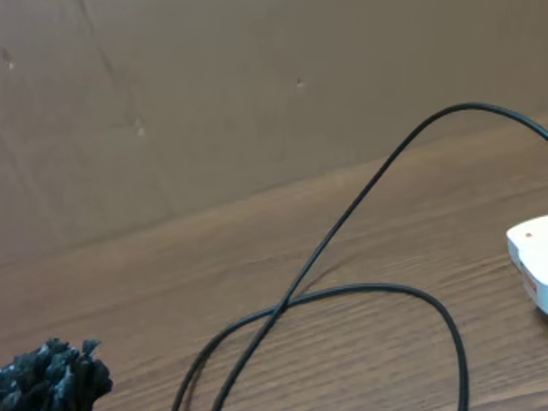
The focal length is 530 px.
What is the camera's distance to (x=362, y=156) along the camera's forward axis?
62.2cm

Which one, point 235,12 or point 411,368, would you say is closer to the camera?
point 411,368

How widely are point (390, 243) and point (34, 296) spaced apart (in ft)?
1.263

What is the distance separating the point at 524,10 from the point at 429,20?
109 millimetres

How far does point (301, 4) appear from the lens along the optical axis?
0.554 metres

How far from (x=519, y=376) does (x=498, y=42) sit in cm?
40.5

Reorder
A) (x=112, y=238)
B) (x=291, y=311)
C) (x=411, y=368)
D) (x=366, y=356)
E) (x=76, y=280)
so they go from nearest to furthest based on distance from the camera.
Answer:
(x=411, y=368) → (x=366, y=356) → (x=291, y=311) → (x=76, y=280) → (x=112, y=238)

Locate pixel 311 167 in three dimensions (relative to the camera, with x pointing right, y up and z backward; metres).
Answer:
(0.046, 0.046, -0.631)

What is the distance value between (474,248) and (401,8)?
288mm

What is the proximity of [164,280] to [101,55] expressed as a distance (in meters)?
0.254

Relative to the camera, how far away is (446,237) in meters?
0.437

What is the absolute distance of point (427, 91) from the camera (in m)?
0.586

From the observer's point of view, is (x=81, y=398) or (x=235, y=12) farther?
(x=235, y=12)

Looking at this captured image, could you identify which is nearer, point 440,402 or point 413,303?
point 440,402

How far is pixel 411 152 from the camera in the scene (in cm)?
60.2

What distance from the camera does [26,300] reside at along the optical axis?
0.598 m

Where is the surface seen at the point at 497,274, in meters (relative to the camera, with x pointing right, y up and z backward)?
(0.166, -0.051, -0.374)

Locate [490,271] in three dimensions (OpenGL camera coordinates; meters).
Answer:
(0.163, -0.049, -0.378)

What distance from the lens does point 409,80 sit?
1.909 ft

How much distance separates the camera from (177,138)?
62.5 centimetres

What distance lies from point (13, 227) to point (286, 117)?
0.358 meters

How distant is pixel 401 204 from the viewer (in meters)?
0.509

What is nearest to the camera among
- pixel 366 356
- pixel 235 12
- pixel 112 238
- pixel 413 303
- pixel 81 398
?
pixel 81 398
